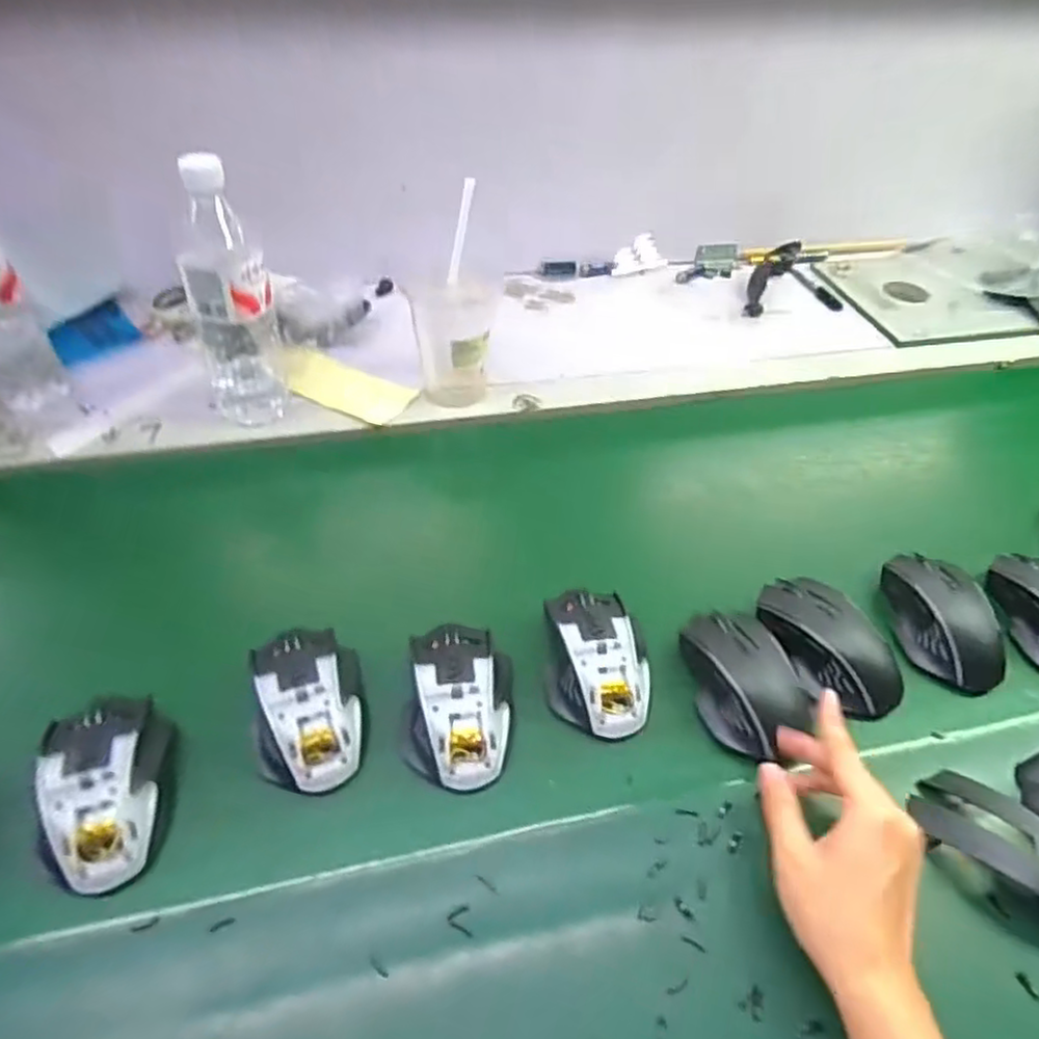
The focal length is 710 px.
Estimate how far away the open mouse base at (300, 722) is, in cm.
47.4
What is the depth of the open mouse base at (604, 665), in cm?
50.8
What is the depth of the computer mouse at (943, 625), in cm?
55.1
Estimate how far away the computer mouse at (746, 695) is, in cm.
49.7
